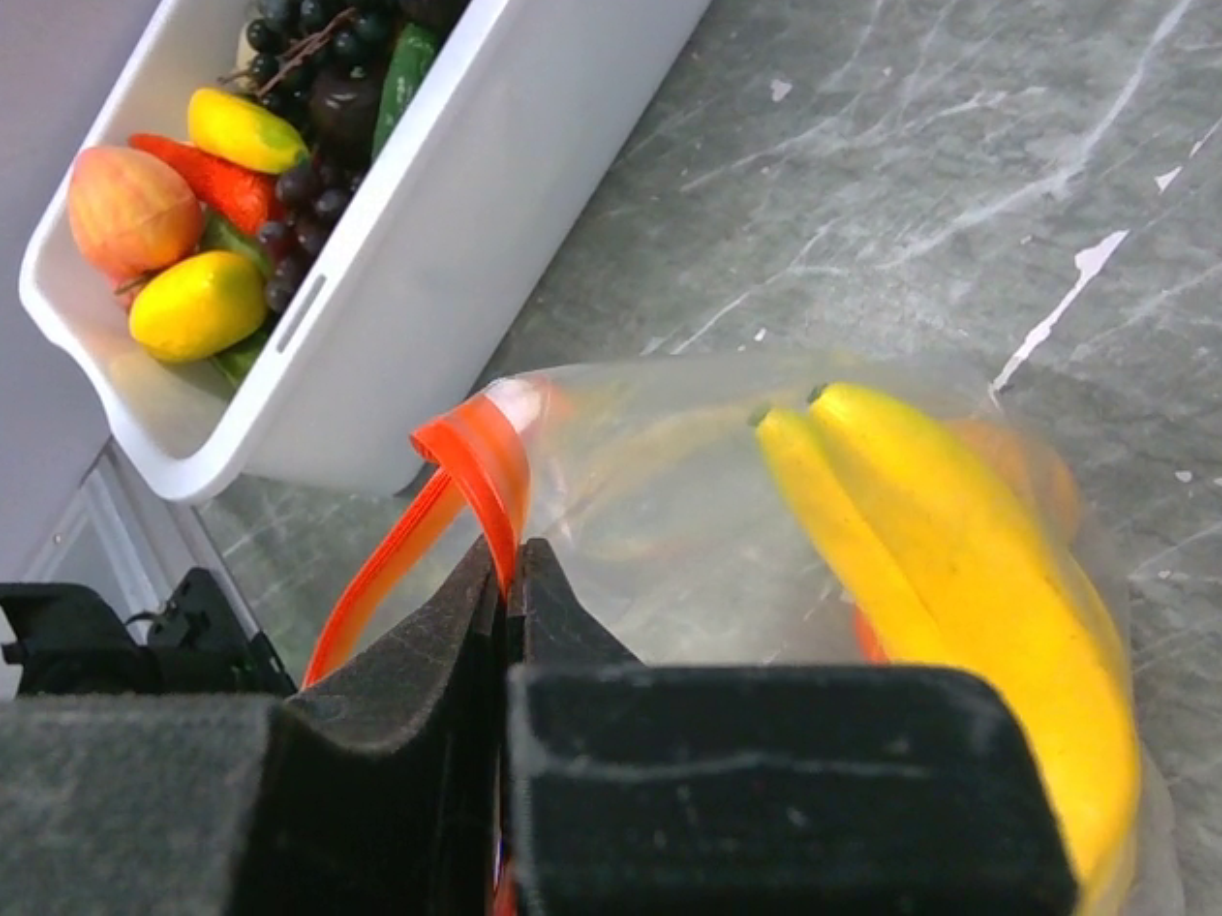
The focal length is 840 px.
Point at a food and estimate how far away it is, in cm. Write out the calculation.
Position in the image: (196, 310)
Endpoints: (176, 264), (219, 351)
Apparent size = sqrt((219 - 176)^2 + (351 - 264)^2) = 97 px
True size: about 5.4 cm
Distance = focal length * true size / apparent size = 840 * 5.4 / 97 = 46.8 cm
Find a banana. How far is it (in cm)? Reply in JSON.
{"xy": [978, 597], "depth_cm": 23.2}
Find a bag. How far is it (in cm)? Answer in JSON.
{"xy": [915, 552], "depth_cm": 24.0}
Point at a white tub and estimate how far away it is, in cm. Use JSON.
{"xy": [556, 55], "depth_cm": 38.8}
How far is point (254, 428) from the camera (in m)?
0.36
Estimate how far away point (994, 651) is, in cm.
22.9
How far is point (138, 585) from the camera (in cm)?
62.4
